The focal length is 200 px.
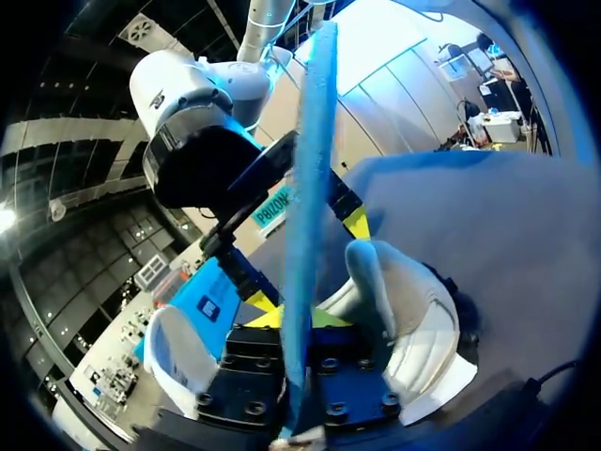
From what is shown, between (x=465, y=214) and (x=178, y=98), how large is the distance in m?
0.33

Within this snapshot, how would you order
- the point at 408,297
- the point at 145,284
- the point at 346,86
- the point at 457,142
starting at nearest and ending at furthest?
the point at 408,297 → the point at 346,86 → the point at 457,142 → the point at 145,284

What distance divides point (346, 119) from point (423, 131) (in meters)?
0.94

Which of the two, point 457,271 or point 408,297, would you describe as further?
point 457,271

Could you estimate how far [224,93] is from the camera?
158 mm

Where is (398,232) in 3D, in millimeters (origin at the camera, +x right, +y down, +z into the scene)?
(149, 4, 272)

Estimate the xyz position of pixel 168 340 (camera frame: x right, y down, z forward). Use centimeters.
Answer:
(-7.4, 6.3, 8.2)

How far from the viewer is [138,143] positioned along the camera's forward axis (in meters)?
3.91

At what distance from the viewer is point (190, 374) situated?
0.08 meters

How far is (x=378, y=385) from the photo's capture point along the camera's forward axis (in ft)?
0.16

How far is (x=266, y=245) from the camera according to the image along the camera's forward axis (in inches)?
33.74

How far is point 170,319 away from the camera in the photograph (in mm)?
92

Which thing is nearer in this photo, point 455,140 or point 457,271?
point 457,271

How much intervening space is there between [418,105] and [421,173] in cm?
213.4

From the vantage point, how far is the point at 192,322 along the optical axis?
333mm

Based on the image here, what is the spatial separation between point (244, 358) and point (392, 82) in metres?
2.44

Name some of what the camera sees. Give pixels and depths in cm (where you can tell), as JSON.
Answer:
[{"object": "shoe", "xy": [412, 319], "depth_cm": 6.7}, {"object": "insole", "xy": [308, 188]}]

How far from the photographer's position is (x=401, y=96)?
5.252 ft
